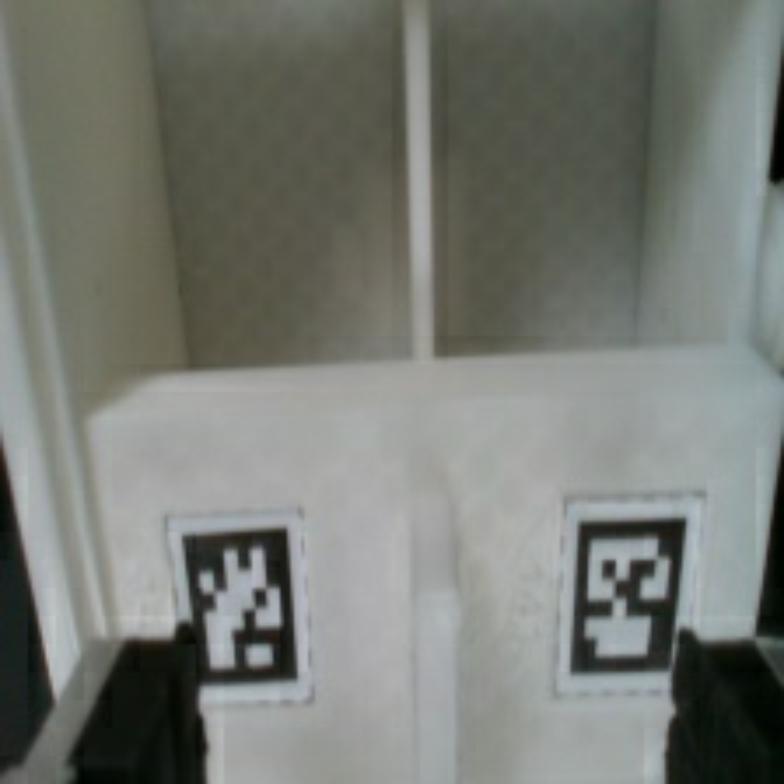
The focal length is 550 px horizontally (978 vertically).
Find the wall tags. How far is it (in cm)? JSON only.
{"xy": [236, 596], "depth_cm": 10.2}
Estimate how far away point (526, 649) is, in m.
0.105
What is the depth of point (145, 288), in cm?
12.5
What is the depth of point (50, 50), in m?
0.093
